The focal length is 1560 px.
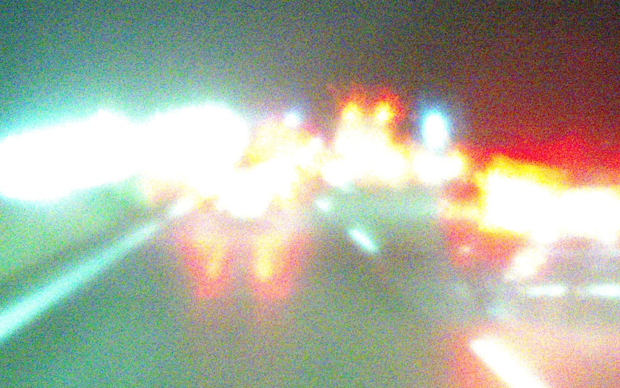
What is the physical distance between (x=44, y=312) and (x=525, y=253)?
4653 mm

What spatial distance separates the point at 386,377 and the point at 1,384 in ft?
8.58

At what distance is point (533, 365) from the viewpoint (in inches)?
438

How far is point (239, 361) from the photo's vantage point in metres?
11.5

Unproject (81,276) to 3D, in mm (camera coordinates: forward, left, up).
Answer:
(18566, 2731, -972)

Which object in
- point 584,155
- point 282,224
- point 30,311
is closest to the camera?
point 584,155

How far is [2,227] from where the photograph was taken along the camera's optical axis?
19.0 m

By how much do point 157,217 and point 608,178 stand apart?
16464 millimetres

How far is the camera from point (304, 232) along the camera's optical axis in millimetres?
28672

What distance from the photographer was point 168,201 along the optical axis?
2850 centimetres

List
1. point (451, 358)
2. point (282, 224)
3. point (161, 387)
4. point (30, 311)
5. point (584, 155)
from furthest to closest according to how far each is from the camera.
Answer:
point (282, 224)
point (30, 311)
point (584, 155)
point (451, 358)
point (161, 387)

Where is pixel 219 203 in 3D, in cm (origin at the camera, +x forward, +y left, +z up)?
(2866, 166, -17)

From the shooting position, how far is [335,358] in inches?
463

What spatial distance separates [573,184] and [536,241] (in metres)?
0.57

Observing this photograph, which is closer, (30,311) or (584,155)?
(584,155)

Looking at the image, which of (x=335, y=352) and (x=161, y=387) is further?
(x=335, y=352)

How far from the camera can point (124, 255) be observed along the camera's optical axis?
22.8 meters

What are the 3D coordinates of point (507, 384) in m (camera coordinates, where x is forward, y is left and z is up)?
(10.56, -1.33, -1.28)

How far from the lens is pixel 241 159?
28.6m

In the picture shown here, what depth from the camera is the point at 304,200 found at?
94.1 ft

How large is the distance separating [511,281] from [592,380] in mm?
2811

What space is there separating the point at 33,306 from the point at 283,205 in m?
13.7

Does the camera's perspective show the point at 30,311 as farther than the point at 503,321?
Yes
